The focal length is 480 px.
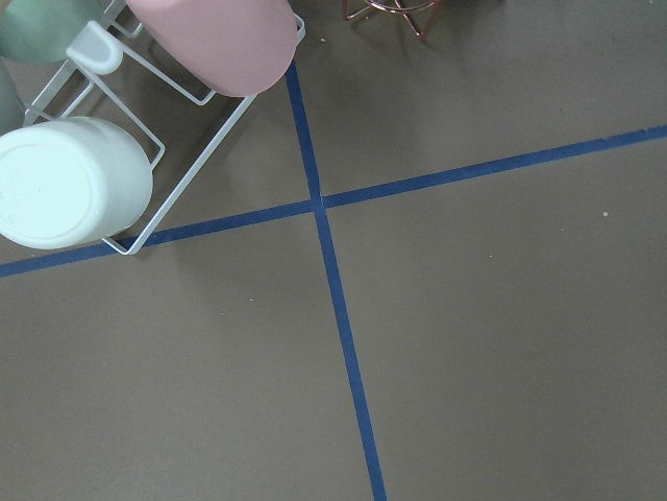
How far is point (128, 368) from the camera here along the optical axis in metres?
0.378

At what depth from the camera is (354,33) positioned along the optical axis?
1.248 feet

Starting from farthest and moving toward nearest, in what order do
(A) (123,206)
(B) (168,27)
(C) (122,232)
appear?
(C) (122,232) > (A) (123,206) > (B) (168,27)

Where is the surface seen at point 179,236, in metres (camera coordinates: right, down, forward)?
(-0.120, -0.013, 0.378)

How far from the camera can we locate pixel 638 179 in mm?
382

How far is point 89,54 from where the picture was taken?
0.227 metres

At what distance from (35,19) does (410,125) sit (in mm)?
254

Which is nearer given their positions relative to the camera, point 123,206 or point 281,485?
point 123,206

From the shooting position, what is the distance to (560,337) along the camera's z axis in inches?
15.00

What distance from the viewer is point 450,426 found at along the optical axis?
1.247 ft

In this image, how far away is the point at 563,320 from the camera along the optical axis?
381 millimetres

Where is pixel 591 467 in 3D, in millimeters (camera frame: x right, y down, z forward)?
(203, 168, 381)

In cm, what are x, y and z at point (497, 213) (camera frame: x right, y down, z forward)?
(12.9, -3.1, 38.1)

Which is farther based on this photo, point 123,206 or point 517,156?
point 517,156

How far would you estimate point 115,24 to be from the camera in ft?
1.166

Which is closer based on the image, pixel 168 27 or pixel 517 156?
pixel 168 27

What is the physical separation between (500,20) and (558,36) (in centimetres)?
4.7

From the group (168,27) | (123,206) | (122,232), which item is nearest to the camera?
(168,27)

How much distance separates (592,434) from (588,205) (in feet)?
0.593

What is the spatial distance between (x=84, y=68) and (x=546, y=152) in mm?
324

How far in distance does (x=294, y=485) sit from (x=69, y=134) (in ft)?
0.971

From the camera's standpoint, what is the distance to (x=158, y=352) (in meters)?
0.378

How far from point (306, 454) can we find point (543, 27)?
0.384 metres
